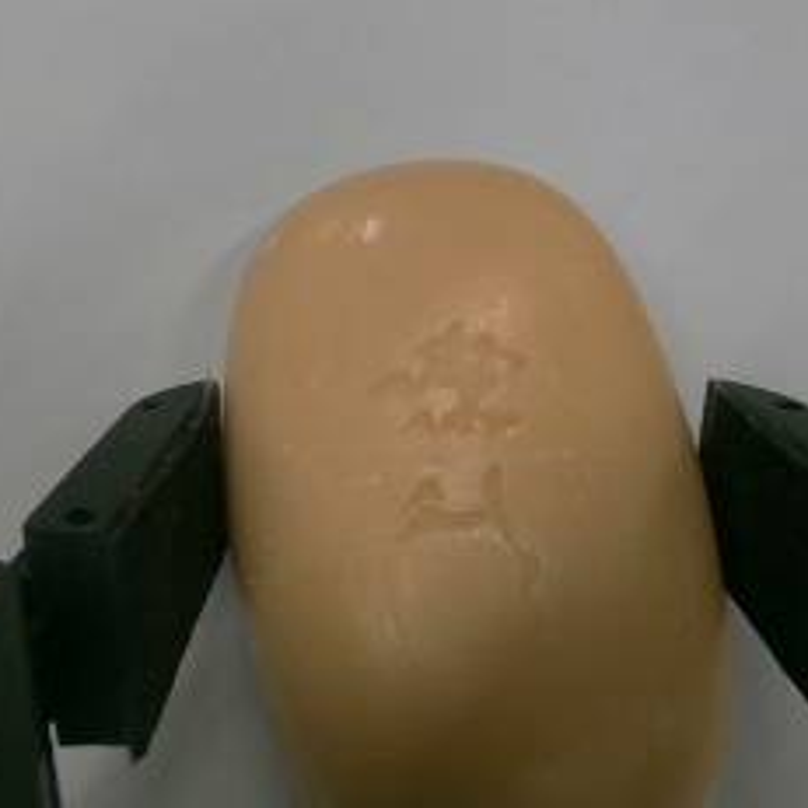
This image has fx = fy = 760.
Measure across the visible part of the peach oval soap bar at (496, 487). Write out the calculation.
Actual size ≈ 5.1 cm
Opposite edges: (233, 506), (697, 473)
Size in the image = √((697 - 233)² + (506 - 473)²) = 465 px
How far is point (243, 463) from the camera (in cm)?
8.5
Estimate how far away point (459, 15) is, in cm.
14.0
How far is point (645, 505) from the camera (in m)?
0.078
